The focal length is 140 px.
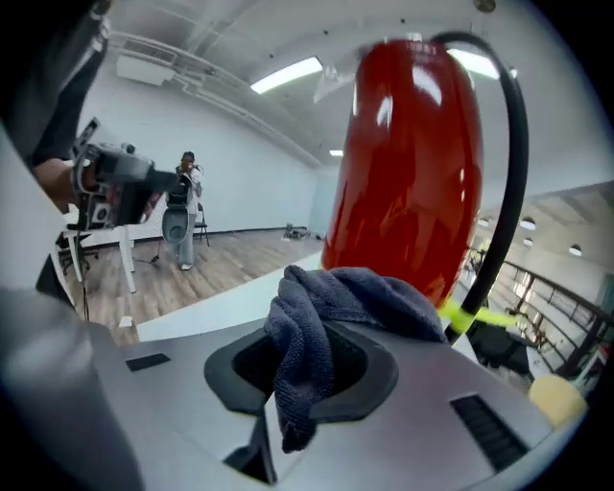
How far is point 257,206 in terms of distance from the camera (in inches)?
161.47

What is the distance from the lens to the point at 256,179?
3776 mm

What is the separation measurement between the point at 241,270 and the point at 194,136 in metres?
2.920

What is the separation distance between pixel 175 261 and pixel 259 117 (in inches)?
143.44

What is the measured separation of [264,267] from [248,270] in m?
0.270

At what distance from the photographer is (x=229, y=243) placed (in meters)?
2.939

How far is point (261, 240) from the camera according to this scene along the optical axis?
11.538 ft

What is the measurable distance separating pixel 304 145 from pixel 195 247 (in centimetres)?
444.9

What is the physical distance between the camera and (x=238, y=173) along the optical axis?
129.14 inches

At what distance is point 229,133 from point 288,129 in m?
1.759

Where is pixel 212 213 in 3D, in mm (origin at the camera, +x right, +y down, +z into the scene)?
(-2194, -712, 3089)

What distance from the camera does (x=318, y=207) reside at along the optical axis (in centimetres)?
595.5

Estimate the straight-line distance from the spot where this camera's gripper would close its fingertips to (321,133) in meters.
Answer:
5.748

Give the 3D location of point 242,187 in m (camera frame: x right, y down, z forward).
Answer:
(-1.638, -1.465, 3.507)

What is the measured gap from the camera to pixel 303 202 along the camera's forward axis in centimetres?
571.9

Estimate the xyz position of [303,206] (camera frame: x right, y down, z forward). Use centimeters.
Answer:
(-4.4, -148.6, 578.2)

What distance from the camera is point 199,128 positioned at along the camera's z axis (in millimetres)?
2138

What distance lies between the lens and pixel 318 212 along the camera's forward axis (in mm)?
6003

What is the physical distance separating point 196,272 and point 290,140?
4063 mm
